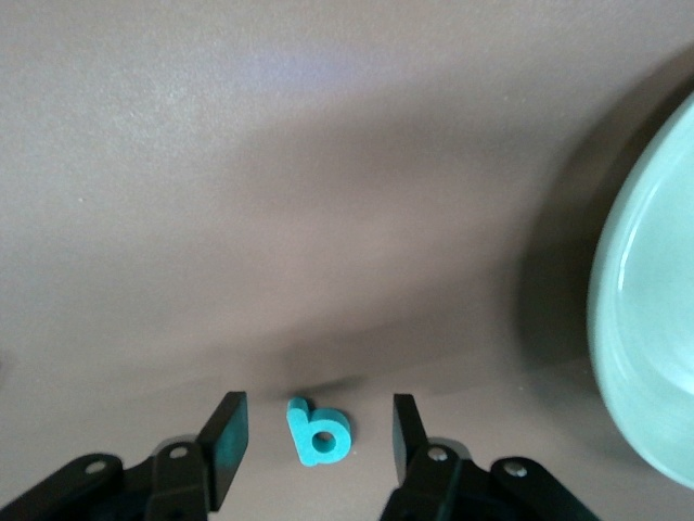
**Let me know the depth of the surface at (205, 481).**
11.0 cm, roughly.

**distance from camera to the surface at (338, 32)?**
14.0 cm, roughly.

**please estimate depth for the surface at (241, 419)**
It's 15.2 cm away.

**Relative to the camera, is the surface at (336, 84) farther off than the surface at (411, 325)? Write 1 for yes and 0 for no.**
0

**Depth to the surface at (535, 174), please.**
That's 15.5 cm.

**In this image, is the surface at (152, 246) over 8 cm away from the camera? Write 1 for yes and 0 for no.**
1

